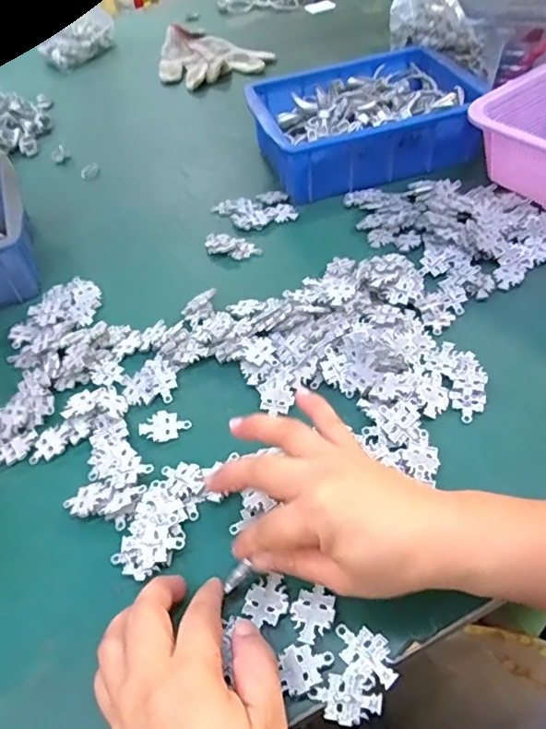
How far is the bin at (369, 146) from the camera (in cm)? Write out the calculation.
Opposite edges: (257, 143), (487, 86)
Real size ≈ 27.9 cm
Apparent size = √((487 - 257)² + (143 - 86)²) = 237 px
Focal length ≈ 530 px
Depth = focal length · real size / apparent size = 530 · 27.9 / 237 = 62.4 cm
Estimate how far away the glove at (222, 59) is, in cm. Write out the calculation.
Opposite edges: (166, 31), (274, 62)
Real size ≈ 18.2 cm
Apparent size = √((274 - 166)² + (62 - 31)²) = 112 px
Depth = focal length · real size / apparent size = 530 · 18.2 / 112 = 86.1 cm
